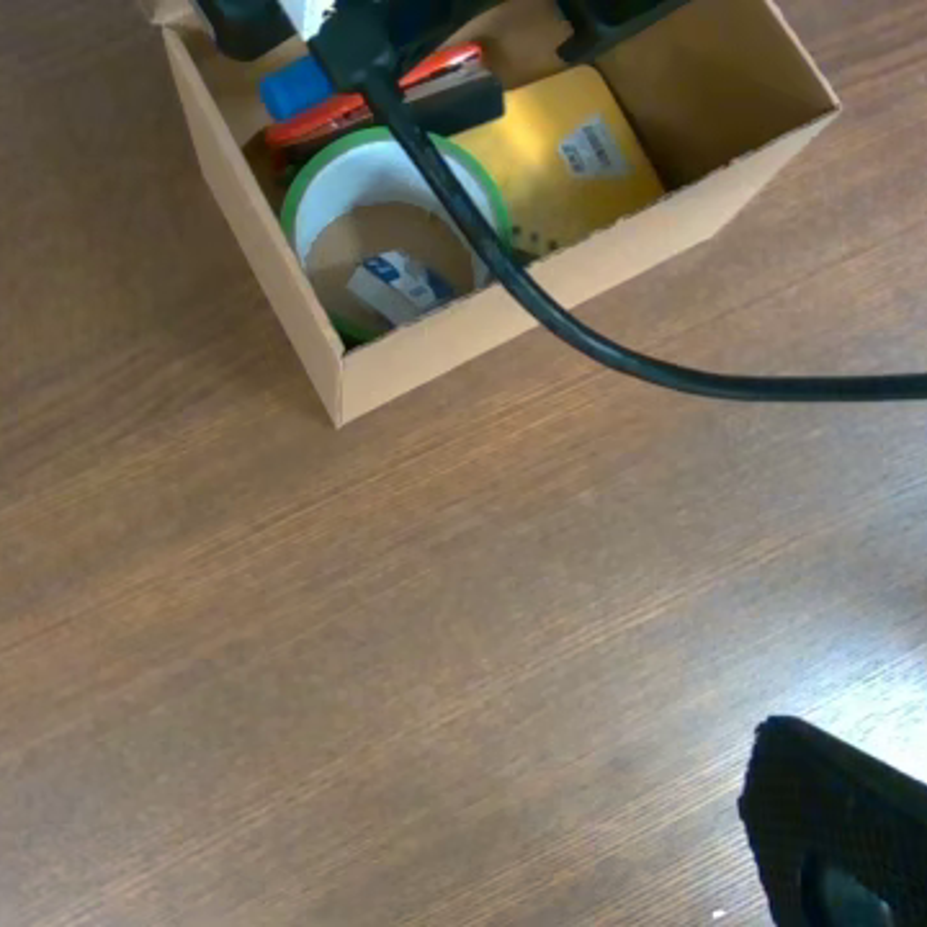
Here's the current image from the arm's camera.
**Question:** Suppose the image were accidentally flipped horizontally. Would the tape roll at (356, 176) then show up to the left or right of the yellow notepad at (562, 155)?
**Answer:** right

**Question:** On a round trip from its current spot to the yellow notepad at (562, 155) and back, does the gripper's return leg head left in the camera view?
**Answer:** yes

